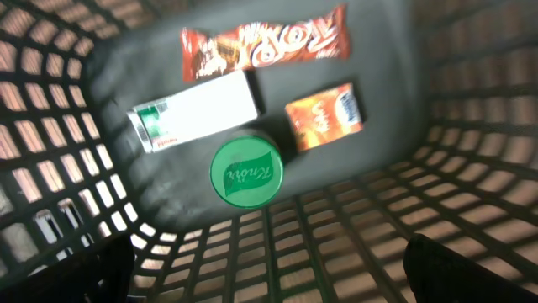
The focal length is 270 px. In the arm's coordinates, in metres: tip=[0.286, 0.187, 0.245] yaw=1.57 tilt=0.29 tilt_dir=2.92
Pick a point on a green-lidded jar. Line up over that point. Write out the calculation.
Green-lidded jar: at (247, 167)
Going straight down, the gripper lands at: (258, 162)
Offset right in the image ≈ -0.010 m
Offset up in the image ≈ -0.003 m
Image right, in the arm's axes = (cos(yaw), sin(yaw)) = (cos(1.57), sin(1.57)) = (0.001, 1.000)
Image up, in the arm's axes = (-sin(yaw), cos(yaw)) = (-1.000, 0.001)
Move = offset right × image right + offset up × image up = -0.010 × (0.001, 1.000) + (-0.003) × (-1.000, 0.001) = (0.003, -0.010) m
Target = tip + move = (0.286, 0.187) + (0.003, -0.010) = (0.289, 0.177) m
Length of the move = √(0.003² + (-0.010)²) = 0.010 m
Lined up already (within 0.02 m)? 0.010 < 0.02, so yes
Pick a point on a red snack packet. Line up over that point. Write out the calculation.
Red snack packet: at (262, 43)
Going straight down, the gripper lands at: (258, 162)
Offset right in the image ≈ 0.004 m
Offset up in the image ≈ 0.112 m
Image right, in the arm's axes = (cos(yaw), sin(yaw)) = (cos(1.57), sin(1.57)) = (0.001, 1.000)
Image up, in the arm's axes = (-sin(yaw), cos(yaw)) = (-1.000, 0.001)
Move = offset right × image right + offset up × image up = 0.004 × (0.001, 1.000) + 0.112 × (-1.000, 0.001) = (-0.112, 0.004) m
Target = tip + move = (0.286, 0.187) + (-0.112, 0.004) = (0.174, 0.191) m
Length of the move = √((-0.112)² + 0.004²) = 0.112 m
Lined up already (within 0.02 m)? 0.112 ≥ 0.02, so no
